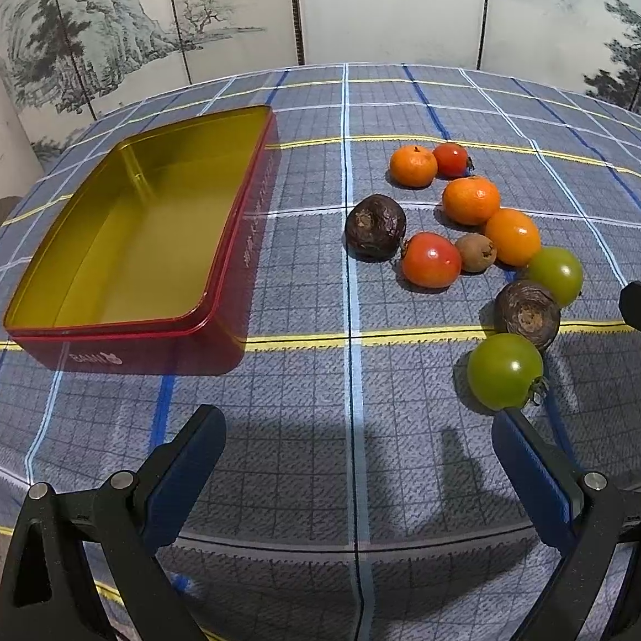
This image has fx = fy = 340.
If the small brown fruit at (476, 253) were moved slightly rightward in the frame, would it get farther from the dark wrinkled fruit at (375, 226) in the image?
Yes.
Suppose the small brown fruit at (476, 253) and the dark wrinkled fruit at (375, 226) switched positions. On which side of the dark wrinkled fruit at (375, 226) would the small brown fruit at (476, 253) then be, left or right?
Left.
